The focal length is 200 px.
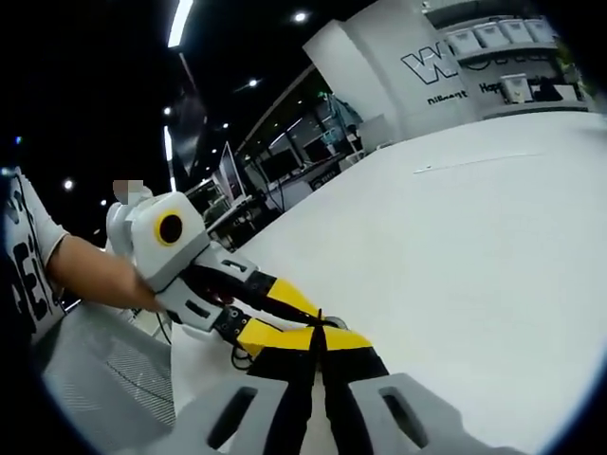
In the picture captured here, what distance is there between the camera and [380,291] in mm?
167

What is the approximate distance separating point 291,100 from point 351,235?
4180 millimetres

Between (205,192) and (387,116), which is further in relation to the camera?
(205,192)

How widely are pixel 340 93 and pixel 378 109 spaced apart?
60.3 centimetres

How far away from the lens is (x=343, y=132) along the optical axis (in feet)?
7.650

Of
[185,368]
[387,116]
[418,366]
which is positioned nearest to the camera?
[418,366]

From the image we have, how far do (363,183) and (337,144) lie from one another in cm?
227.0

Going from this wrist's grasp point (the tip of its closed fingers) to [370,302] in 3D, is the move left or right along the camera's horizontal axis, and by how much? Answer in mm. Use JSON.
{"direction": "right", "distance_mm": 47}

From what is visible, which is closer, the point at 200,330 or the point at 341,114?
the point at 200,330

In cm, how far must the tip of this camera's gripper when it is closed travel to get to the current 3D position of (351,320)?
4.3

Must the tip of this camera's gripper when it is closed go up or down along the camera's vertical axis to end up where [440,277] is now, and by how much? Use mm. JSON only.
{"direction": "up", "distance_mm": 25}

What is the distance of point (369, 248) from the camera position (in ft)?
0.783

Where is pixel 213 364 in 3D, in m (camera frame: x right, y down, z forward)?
(-0.114, 0.153, 0.176)

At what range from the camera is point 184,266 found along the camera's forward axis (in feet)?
0.504

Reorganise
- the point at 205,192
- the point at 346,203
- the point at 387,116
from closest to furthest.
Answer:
the point at 346,203, the point at 387,116, the point at 205,192

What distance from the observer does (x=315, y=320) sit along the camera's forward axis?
142 mm

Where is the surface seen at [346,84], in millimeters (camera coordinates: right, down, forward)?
(468, -1983, 2133)

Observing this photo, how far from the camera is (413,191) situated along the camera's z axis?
0.312 metres

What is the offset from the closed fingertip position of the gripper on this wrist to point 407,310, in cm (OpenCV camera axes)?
(6.8, -0.3, 0.6)

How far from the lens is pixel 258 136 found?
14.194 feet

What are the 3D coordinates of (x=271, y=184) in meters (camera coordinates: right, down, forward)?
(-0.564, -0.681, 2.744)

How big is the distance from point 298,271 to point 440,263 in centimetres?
19.0

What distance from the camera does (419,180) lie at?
34.0 cm

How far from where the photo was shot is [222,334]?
0.388ft

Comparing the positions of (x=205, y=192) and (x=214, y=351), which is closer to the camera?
(x=214, y=351)

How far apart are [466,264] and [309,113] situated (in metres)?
4.119

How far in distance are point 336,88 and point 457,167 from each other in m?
2.703
